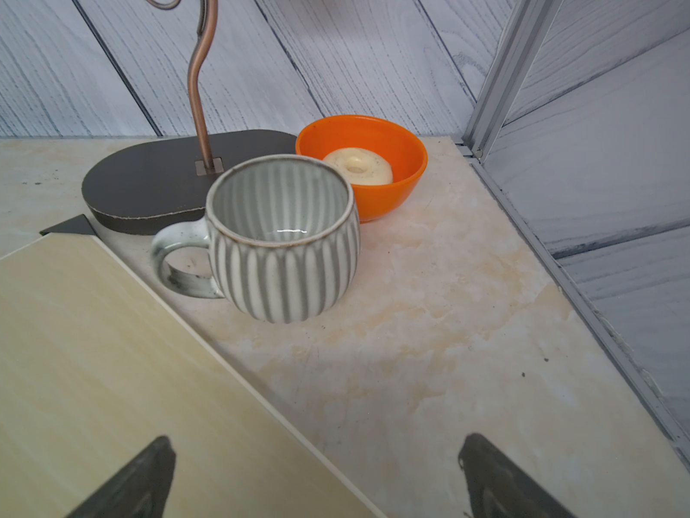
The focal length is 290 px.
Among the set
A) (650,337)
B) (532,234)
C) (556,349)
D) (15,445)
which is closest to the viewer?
(15,445)

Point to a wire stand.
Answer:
(145,179)

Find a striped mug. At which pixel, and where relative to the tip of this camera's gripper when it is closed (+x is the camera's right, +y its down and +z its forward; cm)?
(283, 251), offset (-2.3, -5.8, 4.8)

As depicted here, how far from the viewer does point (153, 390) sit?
15.6cm

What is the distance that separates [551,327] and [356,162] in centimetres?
19.9

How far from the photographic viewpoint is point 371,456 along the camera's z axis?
153 mm

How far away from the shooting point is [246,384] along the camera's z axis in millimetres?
165

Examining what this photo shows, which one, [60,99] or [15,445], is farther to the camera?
[60,99]

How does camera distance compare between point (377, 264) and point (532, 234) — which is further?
point (532, 234)

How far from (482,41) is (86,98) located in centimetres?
47.6

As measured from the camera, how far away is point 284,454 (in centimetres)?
14.7

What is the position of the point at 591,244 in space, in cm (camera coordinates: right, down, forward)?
(23.8, -1.2, 30.5)

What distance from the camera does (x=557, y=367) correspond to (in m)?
0.208

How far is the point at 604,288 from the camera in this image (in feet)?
0.920

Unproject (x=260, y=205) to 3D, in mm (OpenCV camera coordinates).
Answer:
(-56, -32, 187)

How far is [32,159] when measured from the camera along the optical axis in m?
0.280

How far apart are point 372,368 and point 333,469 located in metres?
0.058

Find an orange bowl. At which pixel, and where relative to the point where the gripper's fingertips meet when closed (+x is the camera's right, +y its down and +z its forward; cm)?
(403, 193), offset (5.4, -10.5, 15.6)

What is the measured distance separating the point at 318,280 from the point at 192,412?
99 millimetres

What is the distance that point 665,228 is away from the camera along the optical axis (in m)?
0.273
